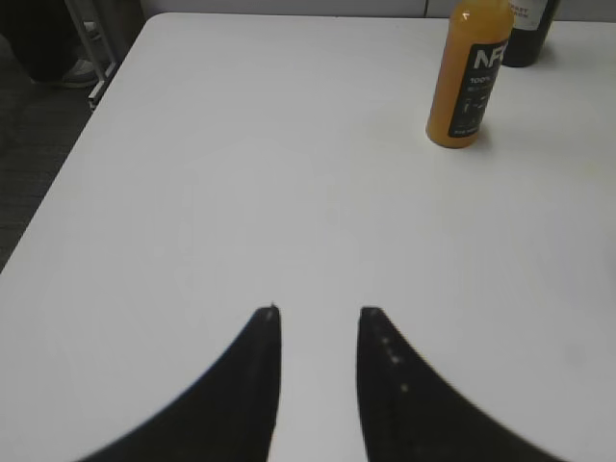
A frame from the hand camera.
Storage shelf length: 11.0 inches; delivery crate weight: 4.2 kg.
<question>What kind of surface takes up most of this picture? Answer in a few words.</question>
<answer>A plain white tabletop</answer>
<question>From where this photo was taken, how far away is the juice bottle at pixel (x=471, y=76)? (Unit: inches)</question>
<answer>About 17 in.</answer>
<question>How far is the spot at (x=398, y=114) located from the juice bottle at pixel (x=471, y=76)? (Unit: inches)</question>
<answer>About 5 in.</answer>
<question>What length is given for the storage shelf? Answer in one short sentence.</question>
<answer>The storage shelf is 11.0 inches long.</answer>
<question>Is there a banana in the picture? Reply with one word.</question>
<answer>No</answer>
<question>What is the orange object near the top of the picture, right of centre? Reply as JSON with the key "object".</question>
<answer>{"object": "juice bottle"}</answer>
